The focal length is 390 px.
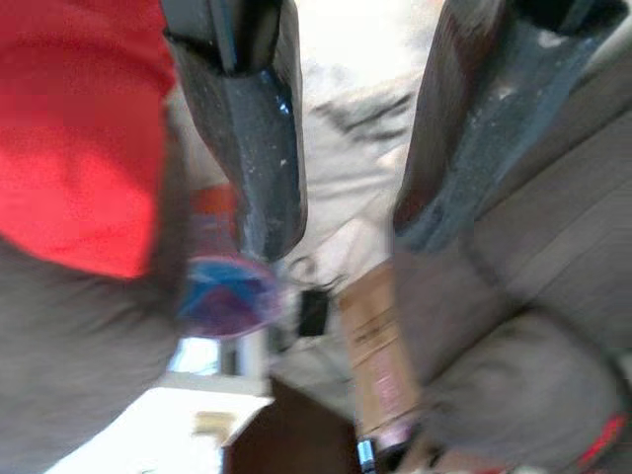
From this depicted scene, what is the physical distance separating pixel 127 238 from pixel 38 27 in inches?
6.90

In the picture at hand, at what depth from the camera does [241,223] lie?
0.08 meters

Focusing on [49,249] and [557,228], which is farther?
[557,228]

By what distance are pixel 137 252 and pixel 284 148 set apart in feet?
0.98

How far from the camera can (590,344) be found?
29.13 inches

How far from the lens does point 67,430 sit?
41.9cm

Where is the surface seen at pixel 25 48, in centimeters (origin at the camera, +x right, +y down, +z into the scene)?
(-21.5, -14.2, 28.2)

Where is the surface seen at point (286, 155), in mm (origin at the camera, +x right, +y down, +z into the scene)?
(-5, -14, 63)

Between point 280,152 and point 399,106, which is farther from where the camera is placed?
point 399,106

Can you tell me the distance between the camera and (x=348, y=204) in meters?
0.97

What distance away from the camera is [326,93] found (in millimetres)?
770

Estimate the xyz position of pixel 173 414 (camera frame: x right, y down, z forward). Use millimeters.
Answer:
(-348, 413, 925)

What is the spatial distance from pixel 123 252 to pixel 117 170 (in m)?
0.07

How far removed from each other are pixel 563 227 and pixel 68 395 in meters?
0.68

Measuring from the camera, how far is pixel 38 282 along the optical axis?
32.6 cm

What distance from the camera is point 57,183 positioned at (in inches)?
11.06

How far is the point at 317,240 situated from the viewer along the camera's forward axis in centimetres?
104.8

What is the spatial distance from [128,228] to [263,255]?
270 mm

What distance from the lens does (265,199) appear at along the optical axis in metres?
0.07

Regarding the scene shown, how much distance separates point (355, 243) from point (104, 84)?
80.2 cm

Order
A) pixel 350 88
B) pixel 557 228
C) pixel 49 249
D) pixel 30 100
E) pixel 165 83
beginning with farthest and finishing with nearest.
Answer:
pixel 350 88 > pixel 557 228 > pixel 165 83 > pixel 49 249 > pixel 30 100

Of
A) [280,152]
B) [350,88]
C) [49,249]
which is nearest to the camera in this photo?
[280,152]

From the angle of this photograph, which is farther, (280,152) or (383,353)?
(383,353)
